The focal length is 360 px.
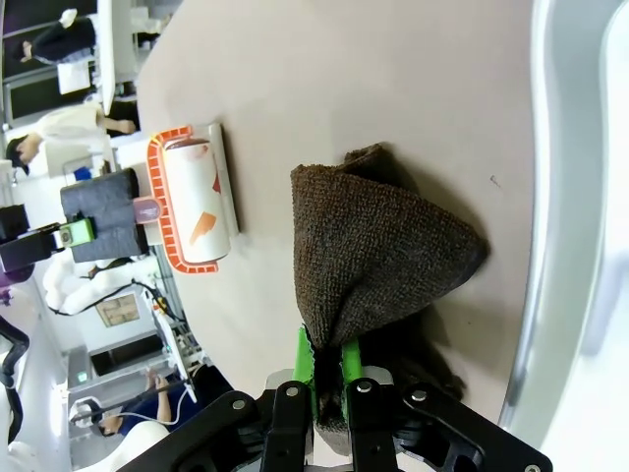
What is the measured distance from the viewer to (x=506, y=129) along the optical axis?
0.364 feet

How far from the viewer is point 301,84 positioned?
0.203 m

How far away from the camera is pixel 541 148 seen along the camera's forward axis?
79 millimetres

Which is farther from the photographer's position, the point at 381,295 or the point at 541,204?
the point at 381,295

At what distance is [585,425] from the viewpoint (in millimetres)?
101

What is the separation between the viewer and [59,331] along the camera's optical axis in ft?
15.481

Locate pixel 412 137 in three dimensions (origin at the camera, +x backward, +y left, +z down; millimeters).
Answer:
(-149, -43, -46)

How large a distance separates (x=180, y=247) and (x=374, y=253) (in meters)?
0.241

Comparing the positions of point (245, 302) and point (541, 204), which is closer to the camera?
point (541, 204)

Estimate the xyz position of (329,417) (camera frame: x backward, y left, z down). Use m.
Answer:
(-0.121, -0.006, 0.064)

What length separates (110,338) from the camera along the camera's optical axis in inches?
206.30

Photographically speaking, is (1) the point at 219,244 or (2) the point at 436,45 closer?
(2) the point at 436,45

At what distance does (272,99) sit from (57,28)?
372.2cm

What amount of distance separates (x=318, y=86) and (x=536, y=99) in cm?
13.7

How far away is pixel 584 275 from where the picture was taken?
0.300 ft

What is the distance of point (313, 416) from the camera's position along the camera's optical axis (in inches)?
3.83

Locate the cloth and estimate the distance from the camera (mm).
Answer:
(383, 255), 126 mm

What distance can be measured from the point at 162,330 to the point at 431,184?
2.569 meters
